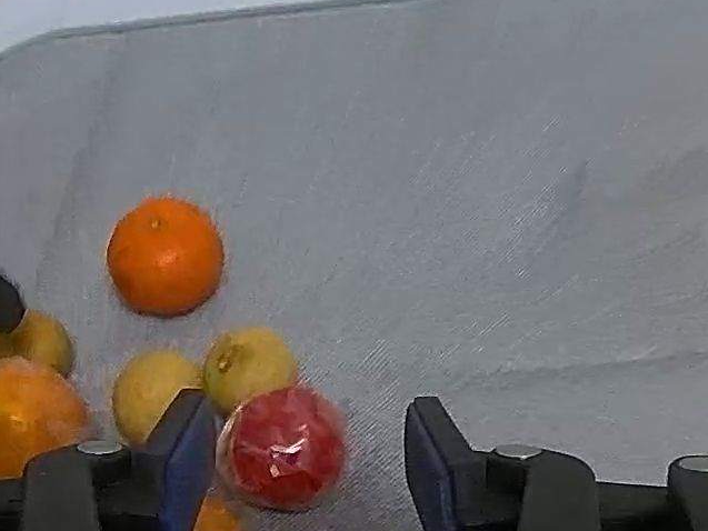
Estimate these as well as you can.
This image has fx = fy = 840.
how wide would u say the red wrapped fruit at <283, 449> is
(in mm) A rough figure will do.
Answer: 33 millimeters.
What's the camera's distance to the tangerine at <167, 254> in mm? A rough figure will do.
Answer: 254 millimeters.
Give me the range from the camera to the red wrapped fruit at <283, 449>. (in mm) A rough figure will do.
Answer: 200 millimeters.
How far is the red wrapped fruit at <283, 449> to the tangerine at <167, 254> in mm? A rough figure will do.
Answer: 80 millimeters.
